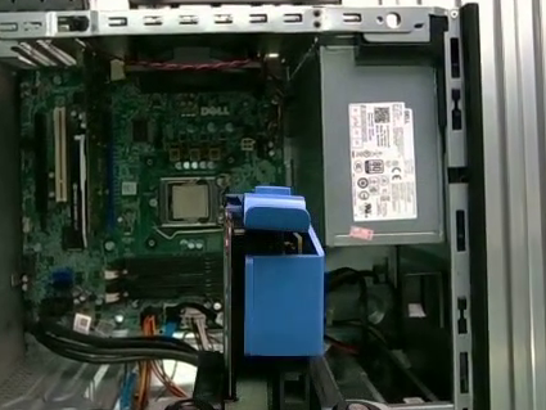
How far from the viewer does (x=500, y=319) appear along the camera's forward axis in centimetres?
52.3

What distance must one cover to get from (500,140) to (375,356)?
24.4 centimetres

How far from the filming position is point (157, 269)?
0.463 m

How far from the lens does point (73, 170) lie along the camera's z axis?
1.275 feet

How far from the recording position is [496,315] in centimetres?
52.3

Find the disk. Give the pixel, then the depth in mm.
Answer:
[281, 288], 128 mm

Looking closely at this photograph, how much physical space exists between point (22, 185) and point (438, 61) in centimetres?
36.4

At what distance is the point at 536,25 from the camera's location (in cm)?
51.2

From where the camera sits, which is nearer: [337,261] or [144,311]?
[144,311]

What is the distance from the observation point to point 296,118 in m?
0.447

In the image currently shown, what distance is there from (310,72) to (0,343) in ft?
1.085

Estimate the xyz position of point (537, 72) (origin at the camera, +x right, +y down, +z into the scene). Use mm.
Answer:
(262, -132, 514)

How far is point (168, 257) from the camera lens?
0.464 m

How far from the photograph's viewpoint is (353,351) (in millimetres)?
447

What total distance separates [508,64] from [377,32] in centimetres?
25.4

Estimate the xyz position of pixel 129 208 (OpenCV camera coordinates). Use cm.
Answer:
(-13.3, 0.3, 46.1)

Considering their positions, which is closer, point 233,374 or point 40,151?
point 233,374

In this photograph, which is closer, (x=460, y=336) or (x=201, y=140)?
(x=460, y=336)
